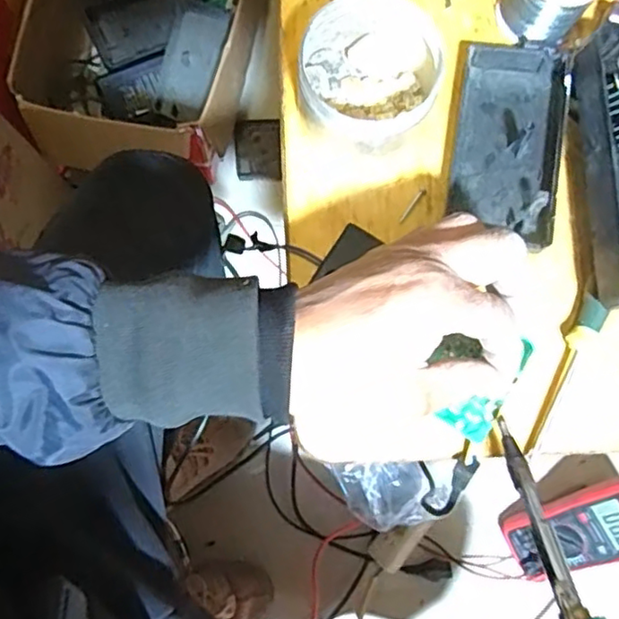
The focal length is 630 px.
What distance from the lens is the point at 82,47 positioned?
0.886 metres

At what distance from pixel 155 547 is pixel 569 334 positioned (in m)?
0.339

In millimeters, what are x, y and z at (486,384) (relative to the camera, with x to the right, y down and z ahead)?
(90, 38, 321)

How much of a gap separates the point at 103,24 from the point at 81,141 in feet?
0.638

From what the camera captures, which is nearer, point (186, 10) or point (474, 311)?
point (474, 311)

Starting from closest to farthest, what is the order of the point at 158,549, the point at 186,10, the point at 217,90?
the point at 158,549, the point at 217,90, the point at 186,10

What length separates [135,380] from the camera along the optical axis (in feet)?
0.892

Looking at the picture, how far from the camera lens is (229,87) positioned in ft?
2.615

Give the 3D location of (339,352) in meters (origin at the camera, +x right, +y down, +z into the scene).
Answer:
(0.013, 0.019, 0.281)

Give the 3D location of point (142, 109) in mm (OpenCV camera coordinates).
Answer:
(-232, -279, 865)

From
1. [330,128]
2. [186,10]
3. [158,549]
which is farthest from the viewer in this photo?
[186,10]

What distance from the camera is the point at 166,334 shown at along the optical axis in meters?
0.269

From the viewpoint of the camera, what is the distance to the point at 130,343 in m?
0.268

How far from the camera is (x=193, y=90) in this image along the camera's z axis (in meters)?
0.869

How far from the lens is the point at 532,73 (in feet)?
1.349

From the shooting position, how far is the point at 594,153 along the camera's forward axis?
0.371m

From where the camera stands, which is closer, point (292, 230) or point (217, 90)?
point (292, 230)

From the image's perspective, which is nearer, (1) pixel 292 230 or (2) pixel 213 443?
(1) pixel 292 230

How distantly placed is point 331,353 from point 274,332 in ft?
0.090

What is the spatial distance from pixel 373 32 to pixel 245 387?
248 mm

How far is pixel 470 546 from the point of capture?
2.936 ft

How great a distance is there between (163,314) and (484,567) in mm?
761
